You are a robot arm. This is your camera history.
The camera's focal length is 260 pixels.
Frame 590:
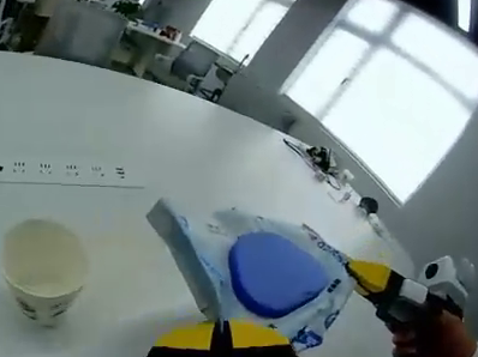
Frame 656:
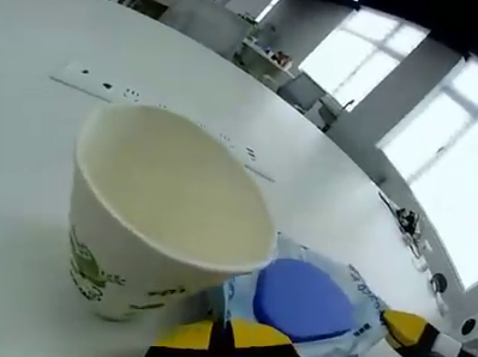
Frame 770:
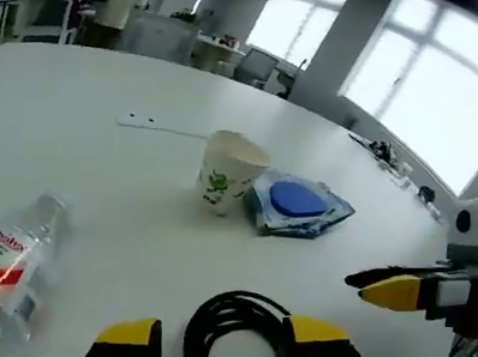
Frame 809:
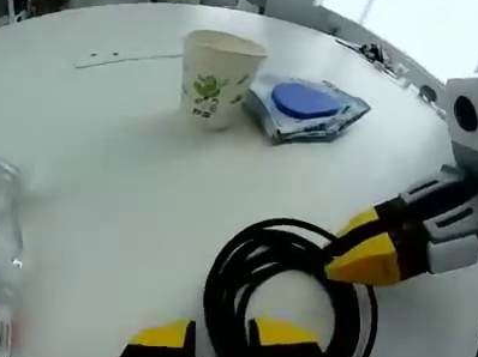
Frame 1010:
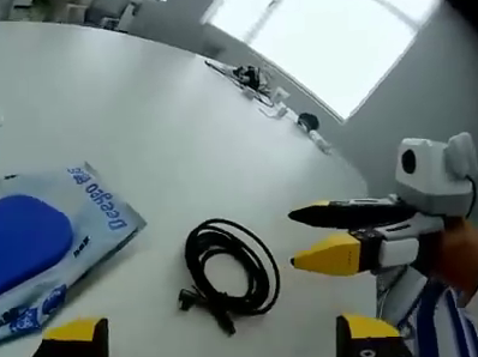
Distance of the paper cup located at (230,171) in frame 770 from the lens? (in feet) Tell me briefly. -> It's about 0.8 ft away.
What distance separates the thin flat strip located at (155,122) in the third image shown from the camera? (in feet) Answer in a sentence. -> The thin flat strip located at (155,122) in the third image shown sits about 1.4 ft away.
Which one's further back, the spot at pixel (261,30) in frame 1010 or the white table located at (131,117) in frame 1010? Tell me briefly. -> That's the spot at pixel (261,30) in frame 1010.
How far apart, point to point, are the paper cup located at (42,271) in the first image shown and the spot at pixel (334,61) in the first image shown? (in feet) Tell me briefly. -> Straight line: 9.2 ft.
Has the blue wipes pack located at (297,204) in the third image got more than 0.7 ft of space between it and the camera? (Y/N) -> Y
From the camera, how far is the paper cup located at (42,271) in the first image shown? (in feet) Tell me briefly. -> Roughly 0.5 ft.
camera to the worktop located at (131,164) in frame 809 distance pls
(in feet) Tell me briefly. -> The depth is 0.6 ft.
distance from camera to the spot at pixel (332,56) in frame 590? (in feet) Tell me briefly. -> Looks like 7.7 ft.
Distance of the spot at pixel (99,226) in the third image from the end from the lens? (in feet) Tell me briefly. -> That's 0.7 ft.
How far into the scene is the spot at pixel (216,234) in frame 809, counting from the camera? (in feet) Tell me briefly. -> Looks like 0.5 ft.
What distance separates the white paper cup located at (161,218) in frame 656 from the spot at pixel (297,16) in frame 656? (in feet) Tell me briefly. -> About 20.3 ft.
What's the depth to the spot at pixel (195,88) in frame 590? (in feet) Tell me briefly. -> About 8.8 ft.
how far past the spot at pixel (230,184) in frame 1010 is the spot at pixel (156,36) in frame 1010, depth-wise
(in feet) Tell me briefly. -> 6.8 ft behind.
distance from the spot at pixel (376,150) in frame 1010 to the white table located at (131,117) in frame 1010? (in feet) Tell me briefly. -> Roughly 6.4 ft.
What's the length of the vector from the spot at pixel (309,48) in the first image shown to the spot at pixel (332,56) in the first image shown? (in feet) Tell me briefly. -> Around 0.9 ft.
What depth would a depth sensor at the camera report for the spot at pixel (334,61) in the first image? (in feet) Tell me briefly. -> It's 7.6 ft away.
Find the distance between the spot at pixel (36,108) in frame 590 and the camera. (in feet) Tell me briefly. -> About 1.2 ft.
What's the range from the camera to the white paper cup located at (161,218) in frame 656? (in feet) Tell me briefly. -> It's 0.4 ft away.
